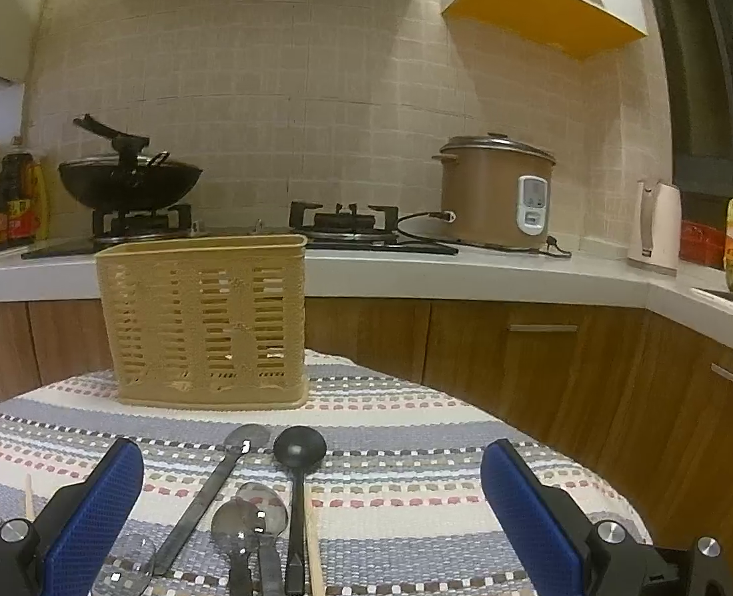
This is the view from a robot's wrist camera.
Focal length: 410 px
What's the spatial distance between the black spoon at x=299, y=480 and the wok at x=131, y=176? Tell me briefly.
Estimated: 601 millimeters.
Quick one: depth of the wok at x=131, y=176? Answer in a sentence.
It's about 599 millimeters away.
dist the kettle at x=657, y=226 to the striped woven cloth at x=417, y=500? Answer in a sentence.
It's about 988 millimeters.
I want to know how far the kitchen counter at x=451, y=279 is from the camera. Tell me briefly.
Looks like 550 millimeters.
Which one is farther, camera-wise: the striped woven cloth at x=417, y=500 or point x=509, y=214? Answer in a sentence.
Point x=509, y=214 is further away.
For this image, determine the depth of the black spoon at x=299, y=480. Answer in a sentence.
The camera is 247 millimeters from the black spoon at x=299, y=480.
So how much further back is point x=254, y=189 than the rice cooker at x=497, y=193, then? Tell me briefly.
217 millimeters, approximately.
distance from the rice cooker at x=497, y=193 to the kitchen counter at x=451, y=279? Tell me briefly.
About 361 millimeters.
